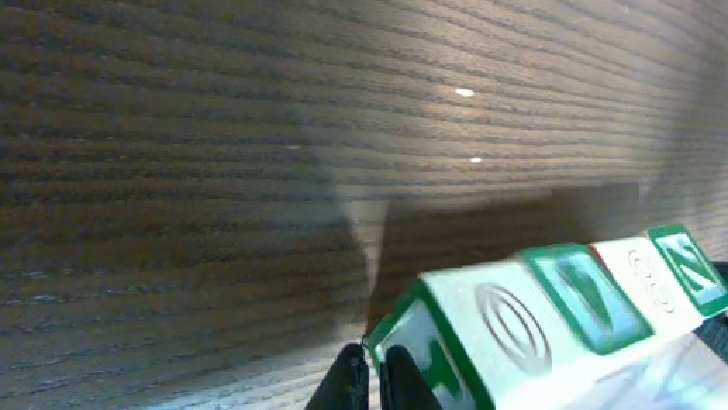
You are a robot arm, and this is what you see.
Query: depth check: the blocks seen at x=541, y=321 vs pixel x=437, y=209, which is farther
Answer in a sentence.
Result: Pixel x=437, y=209 is more distant.
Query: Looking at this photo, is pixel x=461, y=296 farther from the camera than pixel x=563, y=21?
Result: No.
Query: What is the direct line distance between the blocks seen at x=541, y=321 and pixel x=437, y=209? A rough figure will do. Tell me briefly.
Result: Around 4 centimetres.
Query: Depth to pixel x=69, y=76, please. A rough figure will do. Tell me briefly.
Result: Somewhere near 6 centimetres.
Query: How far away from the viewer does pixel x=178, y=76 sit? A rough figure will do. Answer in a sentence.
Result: That's 7 centimetres.
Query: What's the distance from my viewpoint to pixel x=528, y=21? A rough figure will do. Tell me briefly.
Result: Approximately 11 centimetres.
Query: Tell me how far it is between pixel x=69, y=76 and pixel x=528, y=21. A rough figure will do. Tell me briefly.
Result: approx 10 centimetres
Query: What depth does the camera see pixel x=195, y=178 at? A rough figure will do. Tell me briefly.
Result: Close to 8 centimetres.
